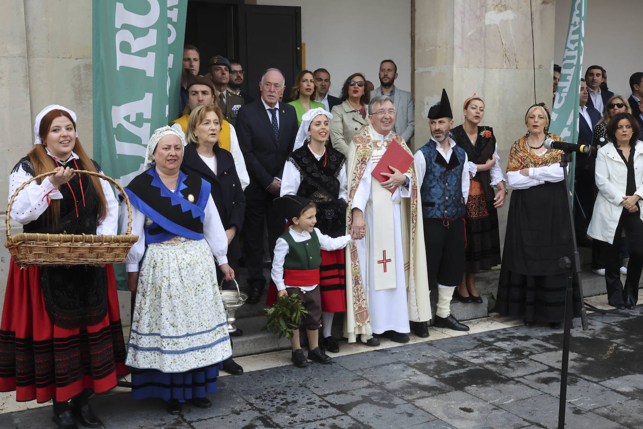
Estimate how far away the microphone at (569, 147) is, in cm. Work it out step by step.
Edge pixels: (543, 142), (590, 151)
True span across the line of sight ~ 28.9 cm
Span in pixels = sqrt((590 - 543)**2 + (151 - 142)**2) = 48 px
Focal length ~ 690 px
Depth = focal length * true span / span in pixels = 690 * 28.9 / 48 = 415.4 cm
